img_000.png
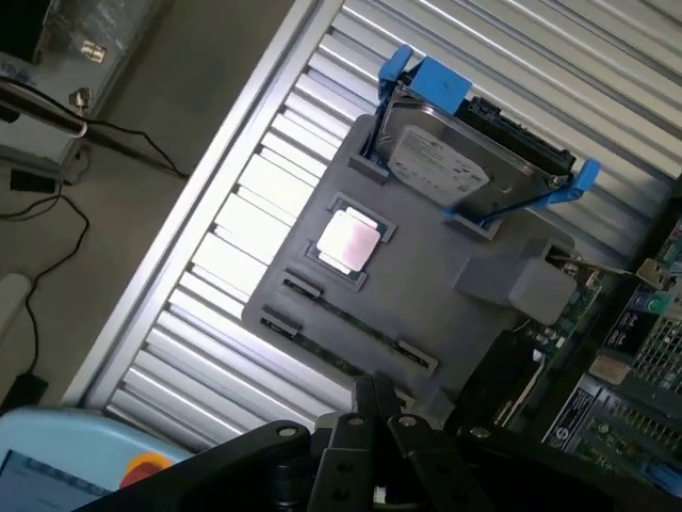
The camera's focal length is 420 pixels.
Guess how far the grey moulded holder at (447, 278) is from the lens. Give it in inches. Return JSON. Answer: {"answer_in": 14.0}
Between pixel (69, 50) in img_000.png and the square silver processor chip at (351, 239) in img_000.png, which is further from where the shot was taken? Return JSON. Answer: {"answer": "pixel (69, 50) in img_000.png"}
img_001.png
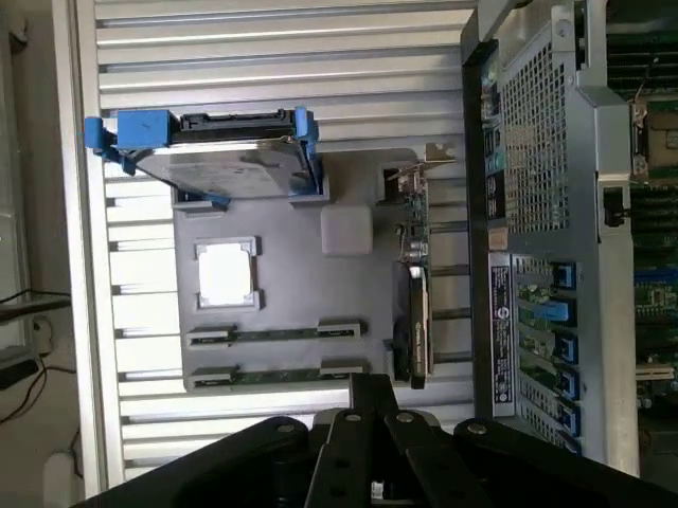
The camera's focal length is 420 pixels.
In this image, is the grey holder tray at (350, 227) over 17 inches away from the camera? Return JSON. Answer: {"answer": false}
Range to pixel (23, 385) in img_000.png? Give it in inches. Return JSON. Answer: {"answer_in": 47.8}
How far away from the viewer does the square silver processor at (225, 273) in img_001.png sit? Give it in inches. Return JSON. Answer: {"answer_in": 13.9}
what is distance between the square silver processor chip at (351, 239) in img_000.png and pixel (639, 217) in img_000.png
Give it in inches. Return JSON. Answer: {"answer_in": 10.1}
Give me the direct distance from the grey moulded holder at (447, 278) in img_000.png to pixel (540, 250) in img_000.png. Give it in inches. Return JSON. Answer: {"answer_in": 3.0}
